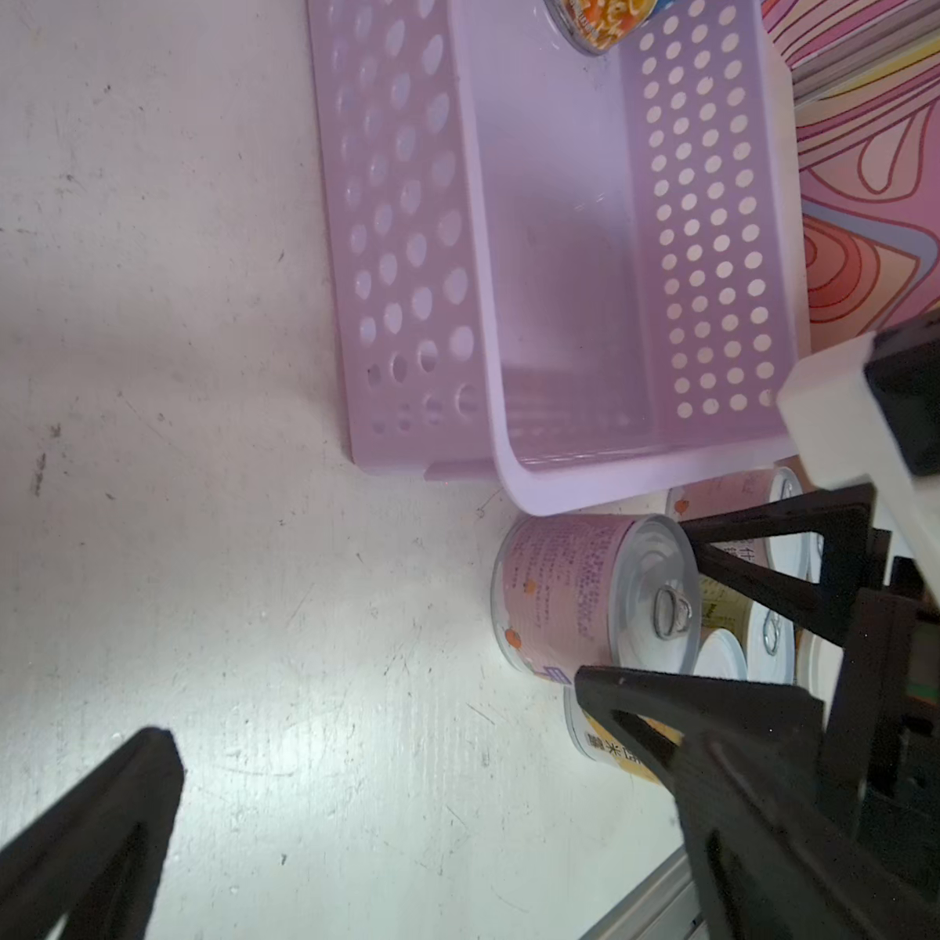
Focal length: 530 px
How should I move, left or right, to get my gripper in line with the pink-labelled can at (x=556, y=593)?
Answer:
right
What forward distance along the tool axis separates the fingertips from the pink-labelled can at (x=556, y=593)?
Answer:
106 millimeters
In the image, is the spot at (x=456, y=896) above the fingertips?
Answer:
no
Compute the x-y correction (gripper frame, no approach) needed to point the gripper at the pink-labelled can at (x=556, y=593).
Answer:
53 millimeters to the right, then 54 millimeters down
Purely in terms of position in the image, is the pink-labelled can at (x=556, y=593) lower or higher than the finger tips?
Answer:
higher
